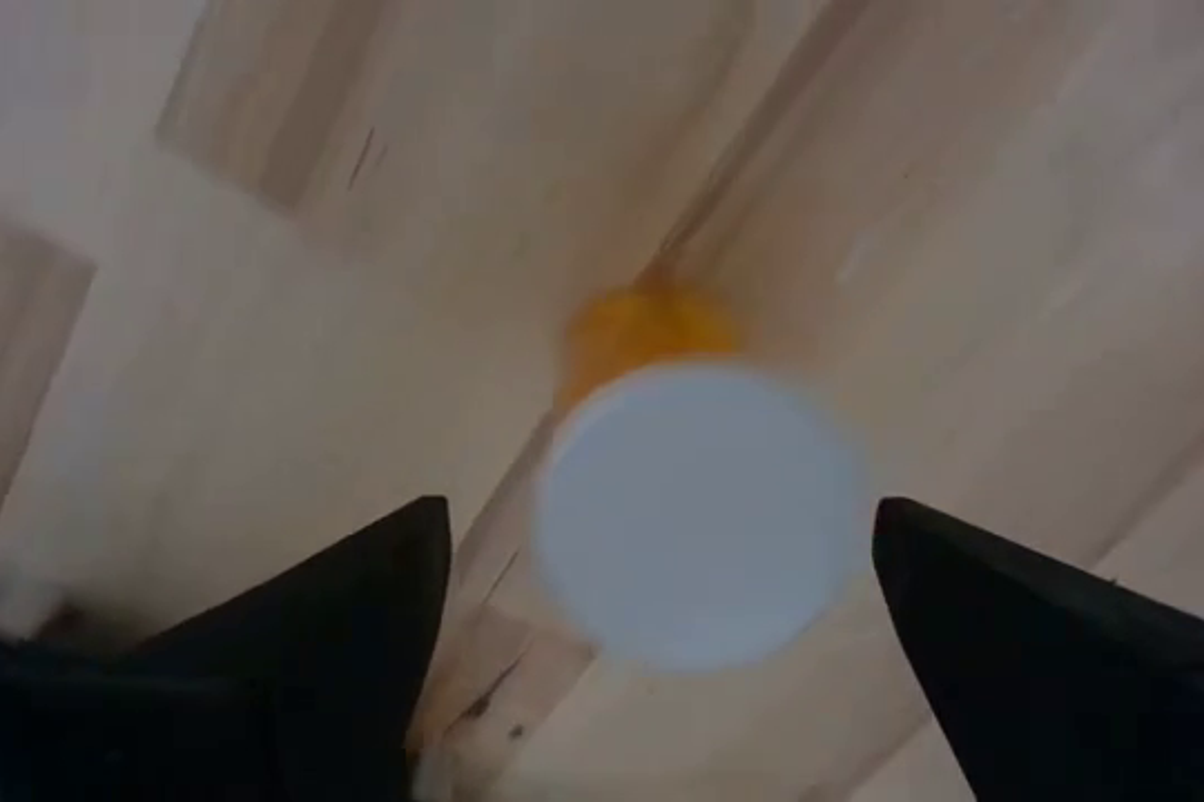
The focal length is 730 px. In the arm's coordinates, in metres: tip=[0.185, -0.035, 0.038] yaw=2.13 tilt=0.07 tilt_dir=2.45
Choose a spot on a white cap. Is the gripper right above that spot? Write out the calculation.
White cap: at (698, 526)
Going straight down, the gripper lands at: (673, 534)
Error right in the image ≈ 0.001 m
Error up in the image ≈ 0.009 m
Image right, in the arm's axes = (cos(yaw), sin(yaw)) = (cos(2.13), sin(2.13)) = (-0.531, 0.848)
Image up, in the arm's axes = (-sin(yaw), cos(yaw)) = (-0.848, -0.531)
Move = error right × image right + error up × image up = 0.001 × (-0.531, 0.848) + 0.009 × (-0.848, -0.531) = (-0.008, -0.004) m
New position = tip + move = (0.185, -0.035) + (-0.008, -0.004) = (0.177, -0.039) m
Length of the move = √((-0.008)² + (-0.004)²) = 0.009 m
Lined up (within 0.02 m)? 0.009 < 0.02, so yes
